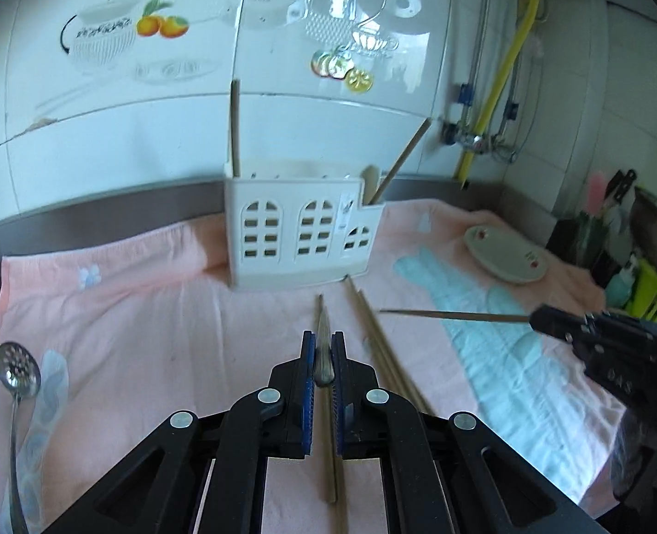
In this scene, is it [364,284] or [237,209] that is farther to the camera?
[364,284]

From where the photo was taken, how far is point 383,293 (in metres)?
0.371

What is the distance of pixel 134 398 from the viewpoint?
190mm

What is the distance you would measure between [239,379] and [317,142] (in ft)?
1.038

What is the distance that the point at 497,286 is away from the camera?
429 mm

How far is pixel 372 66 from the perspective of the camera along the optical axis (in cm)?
33.1

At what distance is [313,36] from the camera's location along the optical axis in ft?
0.899

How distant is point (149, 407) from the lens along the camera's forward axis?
18.9cm

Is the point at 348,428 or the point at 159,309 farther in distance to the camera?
the point at 159,309

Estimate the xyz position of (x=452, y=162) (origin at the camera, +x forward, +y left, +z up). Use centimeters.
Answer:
(50.9, -25.1, 21.1)

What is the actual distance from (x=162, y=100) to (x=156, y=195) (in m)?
0.118

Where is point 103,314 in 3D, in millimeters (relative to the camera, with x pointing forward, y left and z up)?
(250, 261, -54)

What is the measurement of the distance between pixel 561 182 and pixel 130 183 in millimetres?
817

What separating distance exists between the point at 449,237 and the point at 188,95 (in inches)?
19.77

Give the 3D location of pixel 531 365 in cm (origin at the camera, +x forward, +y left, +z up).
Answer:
(28.8, -26.8, -12.9)

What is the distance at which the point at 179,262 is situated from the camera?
0.314 meters

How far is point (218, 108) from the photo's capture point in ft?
0.944

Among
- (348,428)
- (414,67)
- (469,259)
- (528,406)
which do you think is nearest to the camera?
(348,428)

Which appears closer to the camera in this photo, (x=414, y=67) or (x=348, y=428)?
(x=348, y=428)

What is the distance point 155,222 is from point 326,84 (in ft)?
0.940

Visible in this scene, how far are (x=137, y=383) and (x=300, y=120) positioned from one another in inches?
14.29

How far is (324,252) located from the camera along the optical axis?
0.344m

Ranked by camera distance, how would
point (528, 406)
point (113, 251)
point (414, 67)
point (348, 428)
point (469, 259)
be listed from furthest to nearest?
point (469, 259)
point (414, 67)
point (113, 251)
point (528, 406)
point (348, 428)
